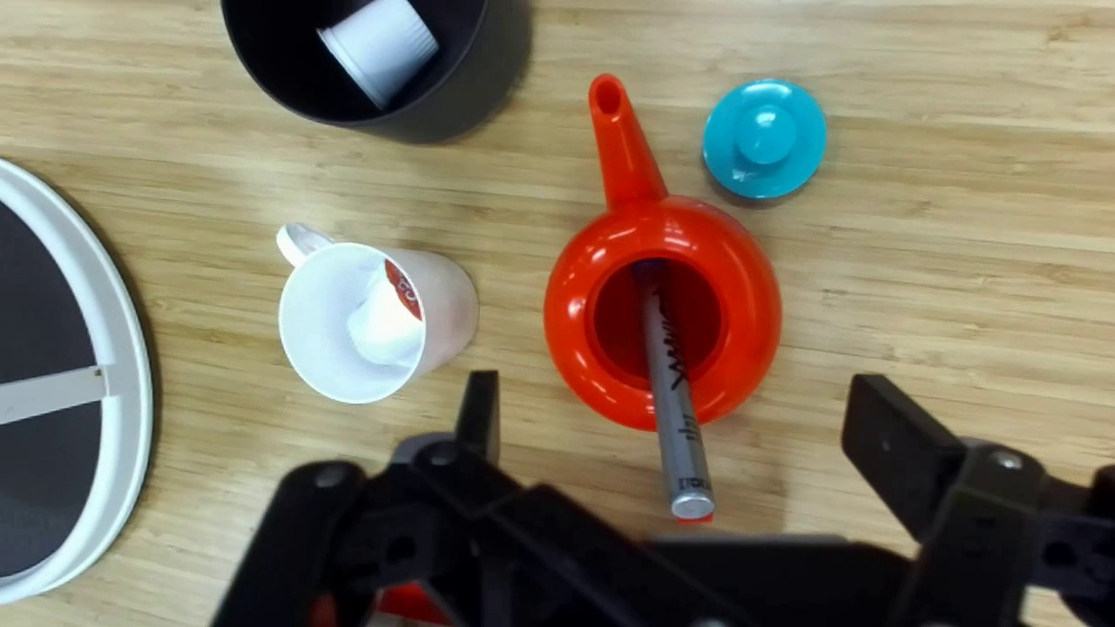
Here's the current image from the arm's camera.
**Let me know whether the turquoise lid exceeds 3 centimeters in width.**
yes

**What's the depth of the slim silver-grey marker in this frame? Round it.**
Roughly 22 centimeters from the viewpoint.

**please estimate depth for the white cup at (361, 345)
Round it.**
Roughly 32 centimeters.

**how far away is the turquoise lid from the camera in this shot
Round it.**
I'd say 30 centimeters.

